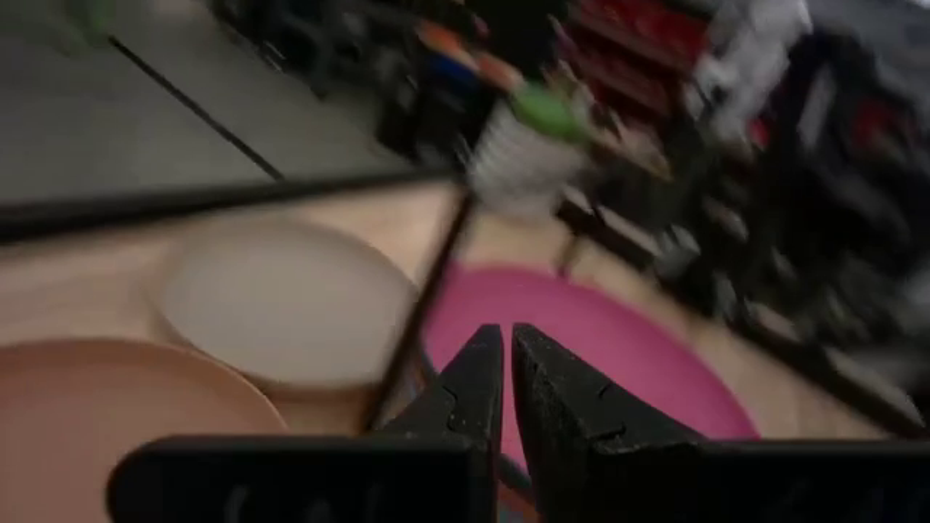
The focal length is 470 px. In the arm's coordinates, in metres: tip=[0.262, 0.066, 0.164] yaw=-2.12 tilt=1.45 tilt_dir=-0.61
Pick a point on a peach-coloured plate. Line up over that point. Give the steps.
Peach-coloured plate: at (98, 394)
Spot straight below the gripper: below the image
Error right in the image: about -0.133 m
Error up in the image: about 0.085 m
Image right, in the arm's axes = (cos(yaw), sin(yaw)) = (cos(-2.12), sin(-2.12)) = (-0.522, -0.853)
Image up, in the arm's axes = (-sin(yaw), cos(yaw)) = (0.853, -0.522)
Move = error right * image right + error up * image up = -0.133 * (-0.522, -0.853) + 0.085 * (0.853, -0.522) = (0.142, 0.069) m
New position = tip + move = (0.262, 0.066) + (0.142, 0.069) = (0.404, 0.135) m
Length of the move = sqrt(0.142^2 + 0.069^2) = 0.158 m
Already lined up (within 0.02 m)? 0.158 >= 0.02, so no
